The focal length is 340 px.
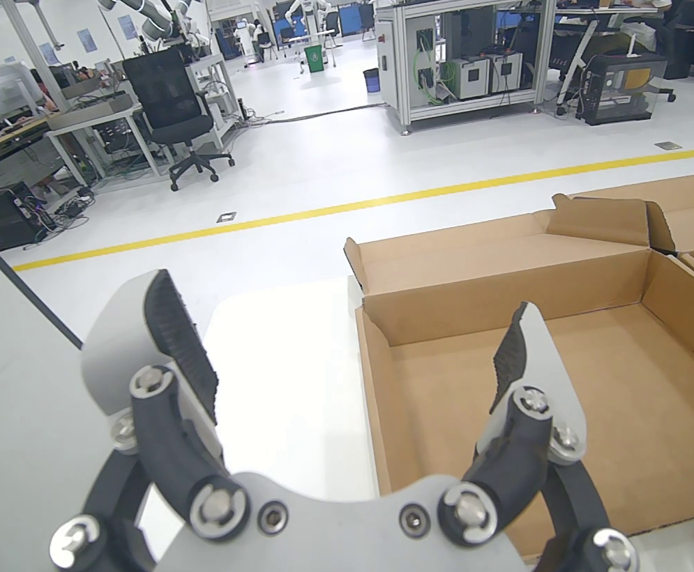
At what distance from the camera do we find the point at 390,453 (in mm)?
229

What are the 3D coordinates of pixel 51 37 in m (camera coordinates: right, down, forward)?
(-3.249, -2.745, 3.318)

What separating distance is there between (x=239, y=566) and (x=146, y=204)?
322.9 cm

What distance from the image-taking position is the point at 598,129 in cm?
239.2

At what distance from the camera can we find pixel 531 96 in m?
2.816

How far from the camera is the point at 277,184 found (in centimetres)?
254.8

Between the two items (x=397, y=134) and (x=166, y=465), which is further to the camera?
(x=397, y=134)

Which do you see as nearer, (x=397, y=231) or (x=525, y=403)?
(x=525, y=403)

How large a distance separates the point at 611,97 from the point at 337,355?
10.645 ft

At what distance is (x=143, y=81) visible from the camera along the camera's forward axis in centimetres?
261.1

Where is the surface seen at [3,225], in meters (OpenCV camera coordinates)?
(-2.795, -0.494, 2.501)

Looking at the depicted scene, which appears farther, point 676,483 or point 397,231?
point 397,231

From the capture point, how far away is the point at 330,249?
178.9cm

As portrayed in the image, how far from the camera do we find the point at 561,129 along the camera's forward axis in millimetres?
2475

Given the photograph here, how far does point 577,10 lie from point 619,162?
1.245 meters

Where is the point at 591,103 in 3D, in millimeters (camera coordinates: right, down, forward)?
(1879, -1403, 2465)

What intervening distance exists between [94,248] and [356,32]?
6.034 m

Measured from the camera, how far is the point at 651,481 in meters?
0.234

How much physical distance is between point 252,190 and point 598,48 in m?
2.972

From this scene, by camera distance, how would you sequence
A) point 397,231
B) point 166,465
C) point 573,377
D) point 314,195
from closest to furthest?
point 166,465, point 573,377, point 397,231, point 314,195

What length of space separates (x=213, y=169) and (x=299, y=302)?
9.138 feet

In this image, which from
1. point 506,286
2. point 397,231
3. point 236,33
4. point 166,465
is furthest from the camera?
point 236,33

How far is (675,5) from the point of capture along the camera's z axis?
2501 mm
